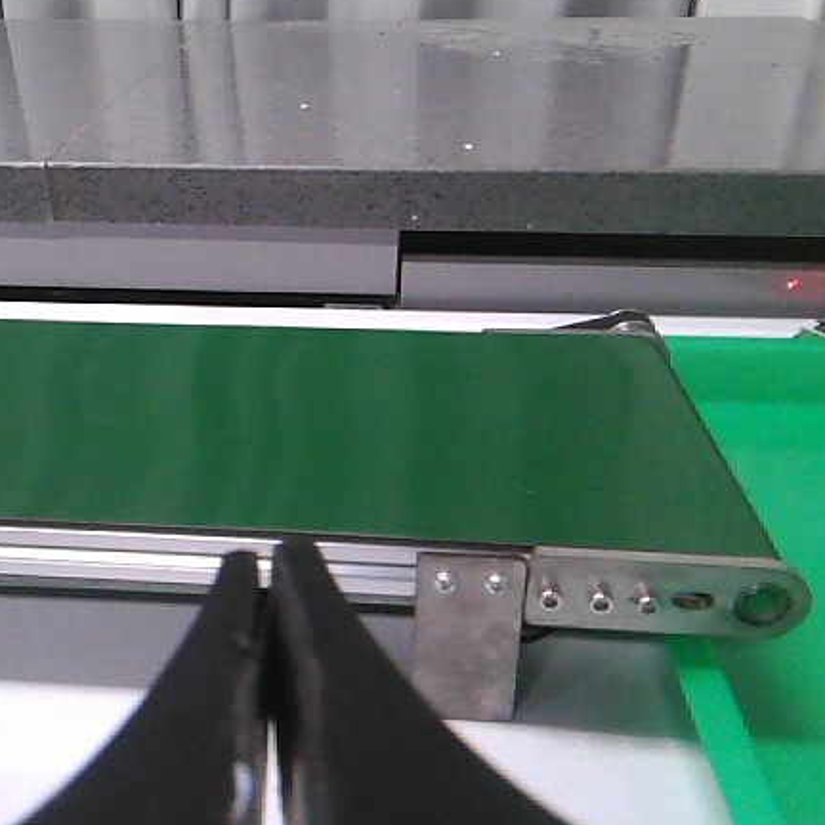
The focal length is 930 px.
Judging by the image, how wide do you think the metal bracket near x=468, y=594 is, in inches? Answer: 1.2
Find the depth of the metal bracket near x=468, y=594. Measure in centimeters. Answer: 28.8
